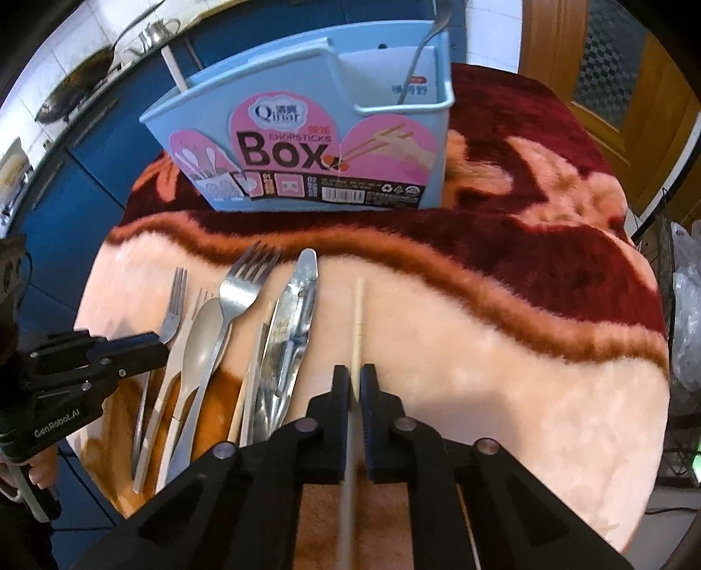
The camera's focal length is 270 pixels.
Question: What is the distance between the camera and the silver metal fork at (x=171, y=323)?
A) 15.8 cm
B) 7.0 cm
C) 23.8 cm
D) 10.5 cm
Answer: A)

